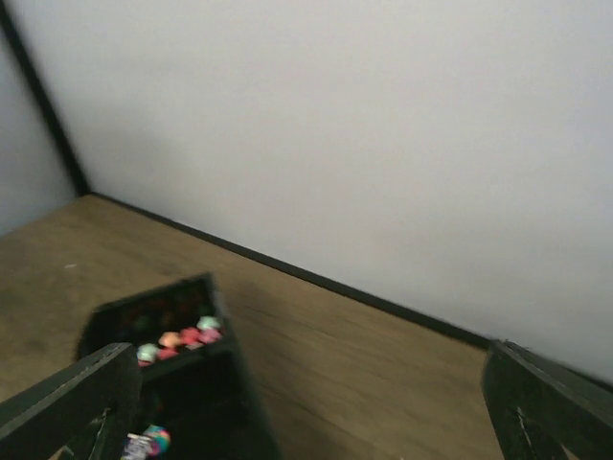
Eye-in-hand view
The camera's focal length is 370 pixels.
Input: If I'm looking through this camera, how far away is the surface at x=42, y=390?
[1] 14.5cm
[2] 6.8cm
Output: 2
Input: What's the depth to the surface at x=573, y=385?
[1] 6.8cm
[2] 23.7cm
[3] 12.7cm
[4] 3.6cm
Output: 1
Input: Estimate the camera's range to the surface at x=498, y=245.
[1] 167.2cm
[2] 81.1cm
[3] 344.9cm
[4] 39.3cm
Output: 4
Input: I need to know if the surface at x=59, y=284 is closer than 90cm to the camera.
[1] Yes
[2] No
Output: 1
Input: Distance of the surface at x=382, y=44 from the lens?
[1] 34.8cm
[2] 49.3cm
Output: 1
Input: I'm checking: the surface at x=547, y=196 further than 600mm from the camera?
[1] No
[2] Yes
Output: 1
